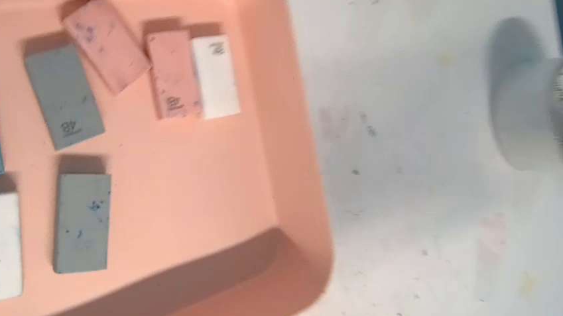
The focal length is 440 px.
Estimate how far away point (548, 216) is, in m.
0.43
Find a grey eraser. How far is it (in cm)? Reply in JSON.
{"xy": [82, 232], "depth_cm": 21.5}
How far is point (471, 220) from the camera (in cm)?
37.8
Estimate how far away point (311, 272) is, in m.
0.26
